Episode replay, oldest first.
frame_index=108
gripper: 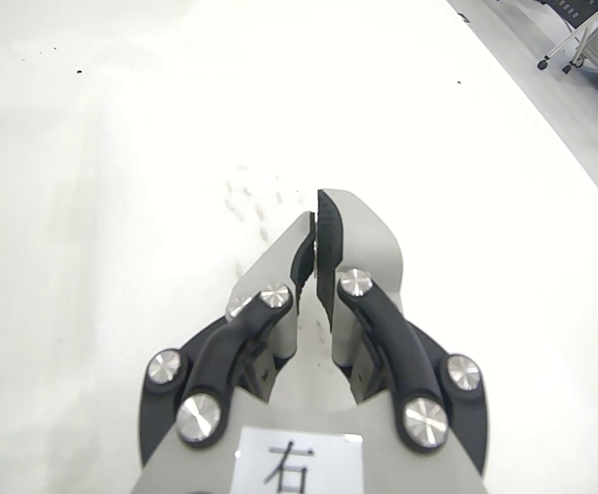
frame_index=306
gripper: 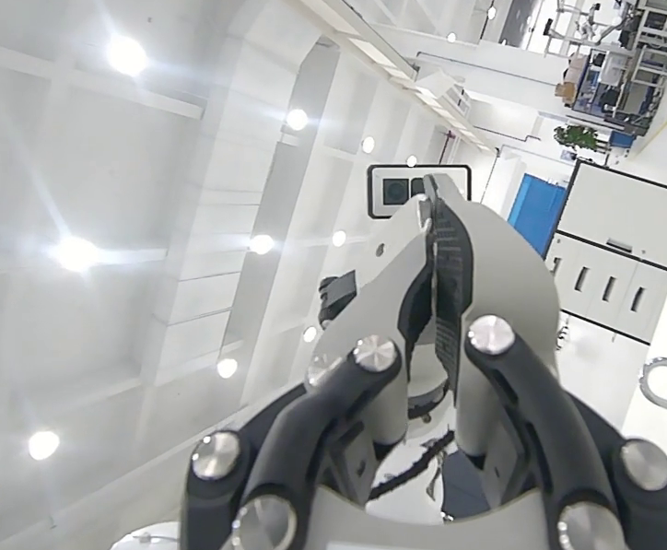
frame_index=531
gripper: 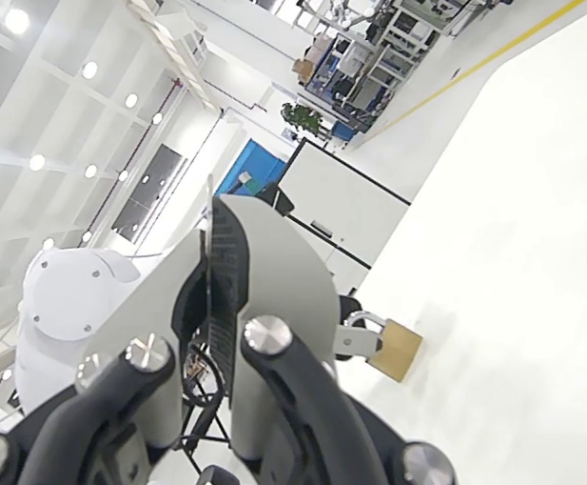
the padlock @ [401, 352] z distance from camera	0.466 m
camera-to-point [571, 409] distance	0.275 m
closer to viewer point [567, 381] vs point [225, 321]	Point [225, 321]
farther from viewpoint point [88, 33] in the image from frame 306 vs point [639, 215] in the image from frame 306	Point [88, 33] in the image from frame 306
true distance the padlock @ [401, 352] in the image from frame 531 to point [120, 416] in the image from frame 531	0.414 m
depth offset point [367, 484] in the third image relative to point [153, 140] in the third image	-6.970 m
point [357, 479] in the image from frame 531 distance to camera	0.077 m
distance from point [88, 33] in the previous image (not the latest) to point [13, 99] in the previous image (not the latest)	0.656 m
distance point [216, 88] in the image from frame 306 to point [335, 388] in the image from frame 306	4.358 m
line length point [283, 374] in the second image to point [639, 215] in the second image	5.631 m
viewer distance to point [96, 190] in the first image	0.169 m
